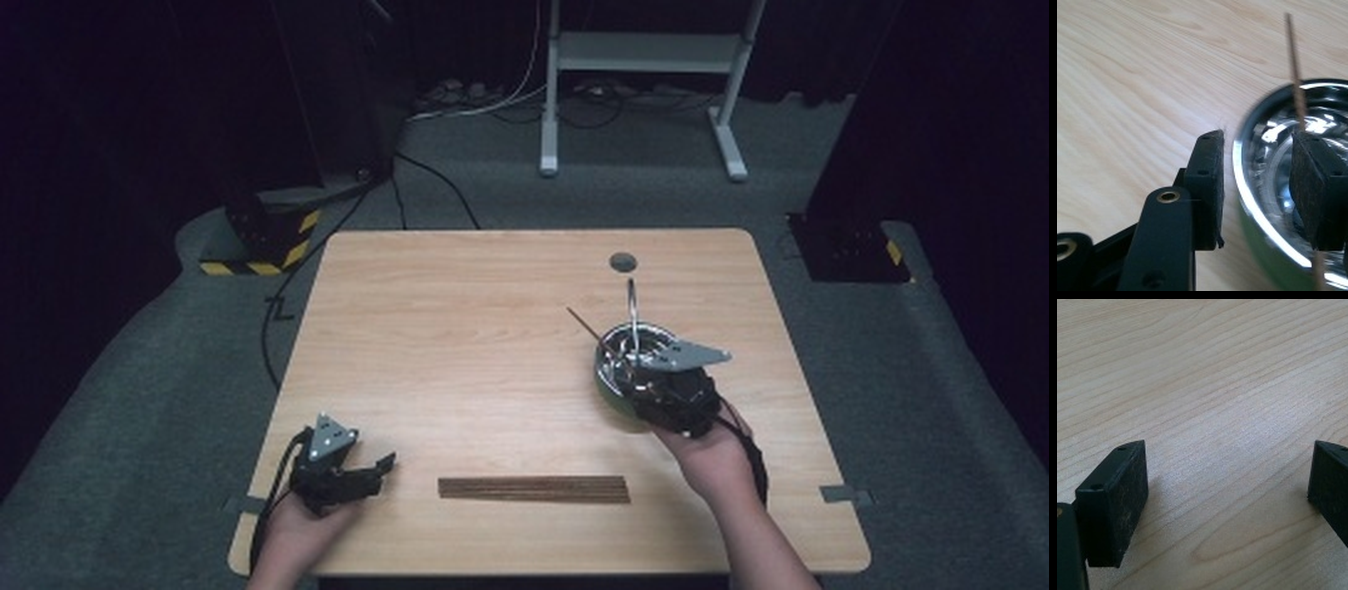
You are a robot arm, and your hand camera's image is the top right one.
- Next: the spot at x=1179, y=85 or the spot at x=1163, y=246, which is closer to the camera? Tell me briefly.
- The spot at x=1163, y=246.
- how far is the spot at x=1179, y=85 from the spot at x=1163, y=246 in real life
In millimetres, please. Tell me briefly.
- 216mm
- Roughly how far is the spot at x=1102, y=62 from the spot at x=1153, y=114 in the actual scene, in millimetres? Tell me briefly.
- Best guess: 86mm.
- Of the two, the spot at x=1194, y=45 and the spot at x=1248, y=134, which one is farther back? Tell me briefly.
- Farther: the spot at x=1194, y=45
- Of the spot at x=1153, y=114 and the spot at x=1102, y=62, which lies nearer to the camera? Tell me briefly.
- Pretty sure it's the spot at x=1153, y=114.
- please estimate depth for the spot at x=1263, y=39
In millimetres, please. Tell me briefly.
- Roughly 290mm from the viewpoint.
